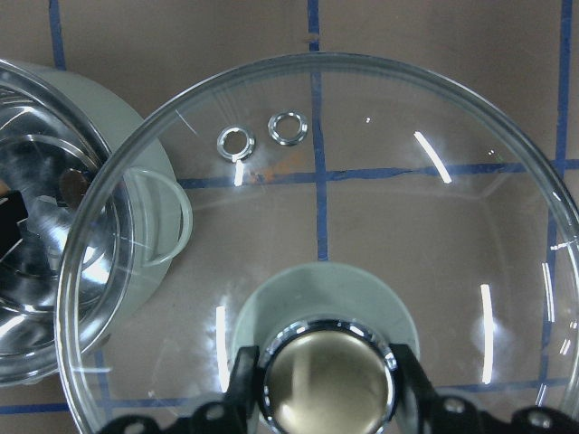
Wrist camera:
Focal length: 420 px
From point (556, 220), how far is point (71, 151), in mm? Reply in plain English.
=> The Euclidean distance from point (556, 220) to point (71, 151) measures 361 mm.
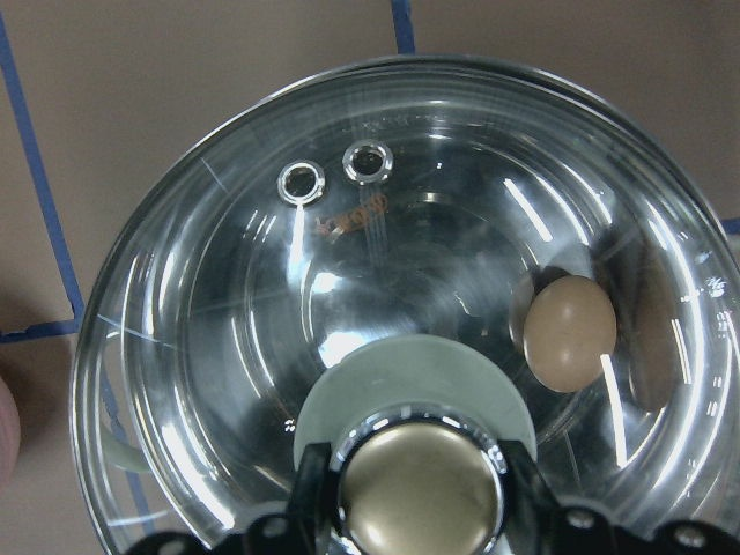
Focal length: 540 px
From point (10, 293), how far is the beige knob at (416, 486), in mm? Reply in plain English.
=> The Euclidean distance from point (10, 293) to the beige knob at (416, 486) measures 344 mm.
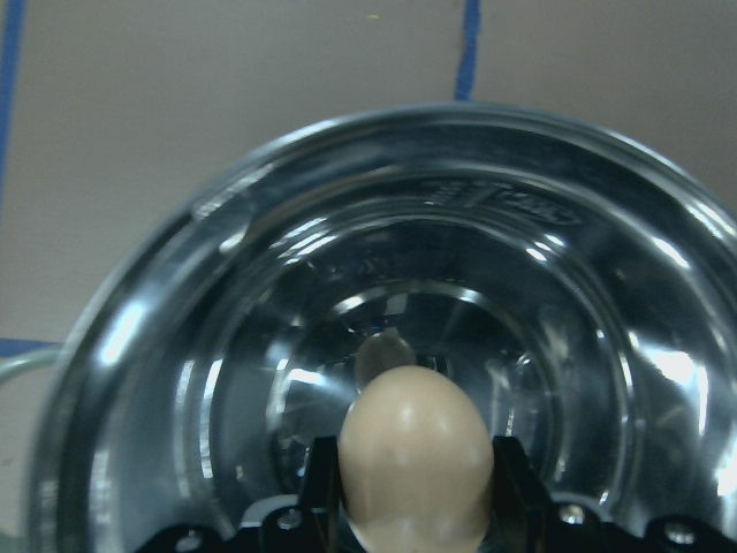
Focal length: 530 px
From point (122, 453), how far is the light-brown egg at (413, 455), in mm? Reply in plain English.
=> The Euclidean distance from point (122, 453) to the light-brown egg at (413, 455) measures 94 mm.
